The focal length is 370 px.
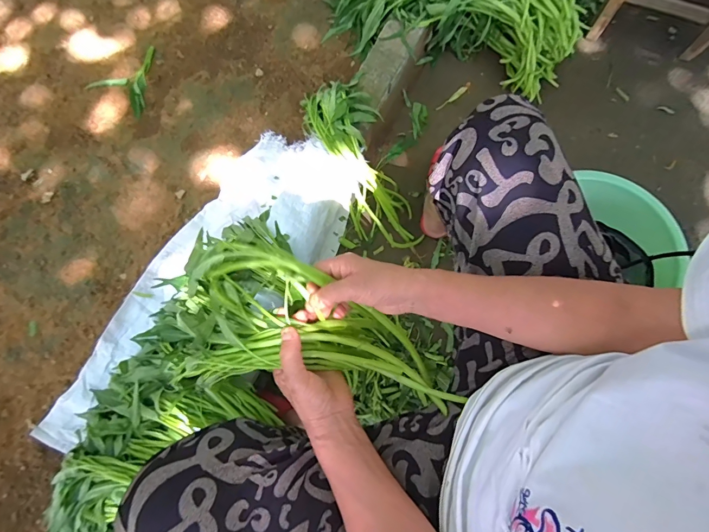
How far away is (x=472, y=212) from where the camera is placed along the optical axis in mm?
447

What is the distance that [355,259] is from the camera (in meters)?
0.412

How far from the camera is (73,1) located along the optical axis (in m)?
1.068

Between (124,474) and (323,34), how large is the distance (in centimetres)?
110.6

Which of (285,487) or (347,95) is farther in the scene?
(347,95)

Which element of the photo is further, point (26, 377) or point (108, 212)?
point (108, 212)

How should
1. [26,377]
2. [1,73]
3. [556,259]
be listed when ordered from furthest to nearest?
[1,73], [26,377], [556,259]

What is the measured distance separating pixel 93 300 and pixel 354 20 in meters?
0.959

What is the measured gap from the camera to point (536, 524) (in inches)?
9.71

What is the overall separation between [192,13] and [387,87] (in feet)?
2.183

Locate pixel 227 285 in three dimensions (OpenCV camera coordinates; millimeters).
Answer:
(-150, 23, 435)

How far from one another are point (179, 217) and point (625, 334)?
854 mm

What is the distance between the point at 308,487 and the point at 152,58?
3.679 ft

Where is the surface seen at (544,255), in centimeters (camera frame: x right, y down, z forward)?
(20.6, -1.1, 40.0)

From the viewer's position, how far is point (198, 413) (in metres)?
0.637

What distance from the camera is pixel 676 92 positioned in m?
1.012

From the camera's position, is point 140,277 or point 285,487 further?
point 140,277

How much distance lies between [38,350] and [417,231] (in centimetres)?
83.9

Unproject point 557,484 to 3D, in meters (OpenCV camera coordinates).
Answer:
(0.144, 0.155, 0.261)

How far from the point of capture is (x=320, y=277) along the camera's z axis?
1.366 ft

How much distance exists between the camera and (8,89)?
97.0 centimetres

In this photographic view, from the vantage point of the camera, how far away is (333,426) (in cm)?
38.0

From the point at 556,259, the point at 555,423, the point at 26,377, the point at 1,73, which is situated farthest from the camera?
the point at 1,73
